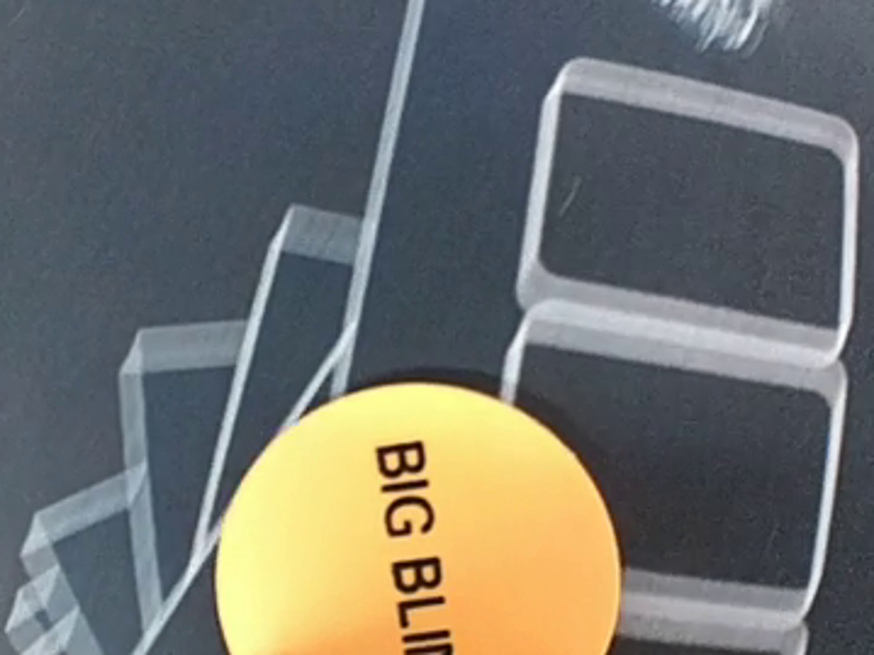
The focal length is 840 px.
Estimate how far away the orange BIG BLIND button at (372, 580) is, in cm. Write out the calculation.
Real size ≈ 4.7 cm
Edges: (217, 580), (619, 580)
Apparent size = 619 − 217 = 402 px
Distance from the camera = focal length × real size / apparent size = 840 × 4.7 / 402 = 9.8 cm
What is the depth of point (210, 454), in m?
0.103
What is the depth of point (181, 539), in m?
0.101
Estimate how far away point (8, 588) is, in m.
0.100
